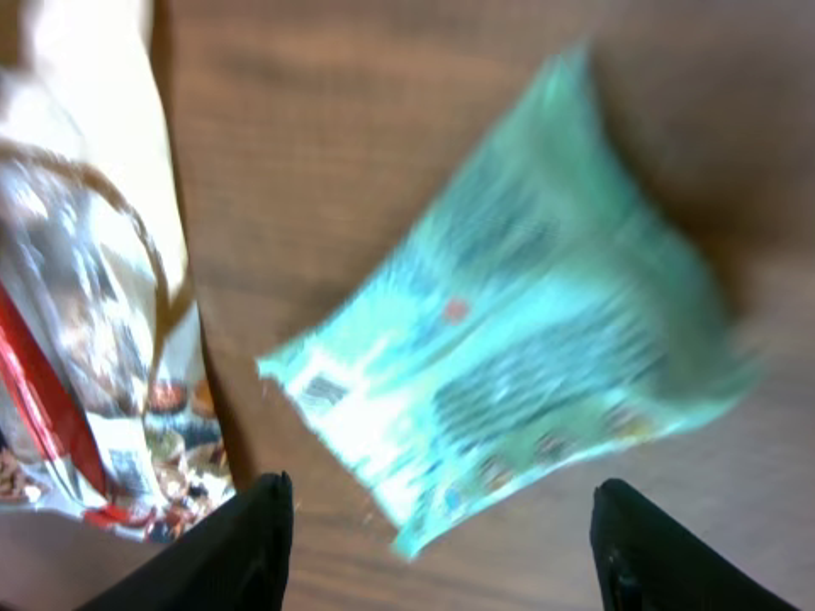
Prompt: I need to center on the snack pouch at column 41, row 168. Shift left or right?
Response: left

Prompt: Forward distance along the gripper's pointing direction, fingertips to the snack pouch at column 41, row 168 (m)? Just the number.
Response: 0.098

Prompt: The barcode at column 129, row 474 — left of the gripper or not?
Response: Yes

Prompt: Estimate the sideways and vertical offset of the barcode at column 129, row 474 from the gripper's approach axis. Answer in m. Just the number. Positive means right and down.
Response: [-0.119, 0.072]

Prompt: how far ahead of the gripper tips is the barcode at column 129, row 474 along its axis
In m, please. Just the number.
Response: 0.086

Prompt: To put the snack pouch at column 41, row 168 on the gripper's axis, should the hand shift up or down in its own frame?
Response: up

